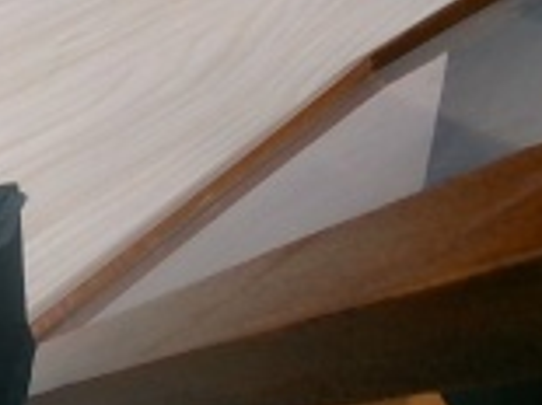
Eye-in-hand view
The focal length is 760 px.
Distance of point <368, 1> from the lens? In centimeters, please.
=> Its depth is about 55.3cm.
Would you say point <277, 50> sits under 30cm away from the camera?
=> no
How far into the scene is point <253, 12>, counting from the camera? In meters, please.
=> 0.504m from the camera.
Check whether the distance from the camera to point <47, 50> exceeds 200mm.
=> yes
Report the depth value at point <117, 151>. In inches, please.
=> It's roughly 14.0in from the lens.
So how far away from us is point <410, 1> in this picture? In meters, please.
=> Depth: 0.570m.
